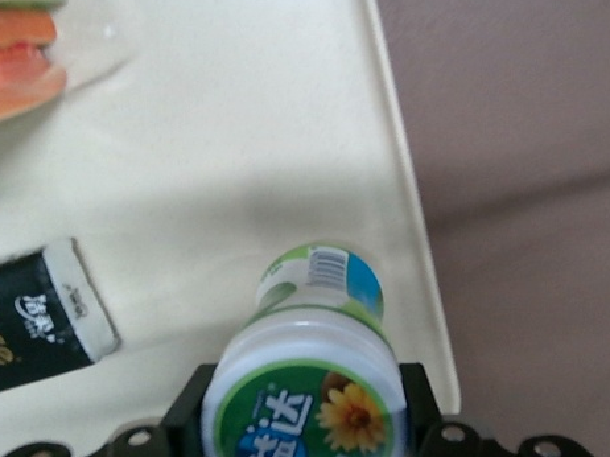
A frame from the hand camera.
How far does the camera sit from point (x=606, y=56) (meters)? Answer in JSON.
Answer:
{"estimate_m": 0.198}
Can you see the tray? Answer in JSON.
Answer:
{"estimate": true}
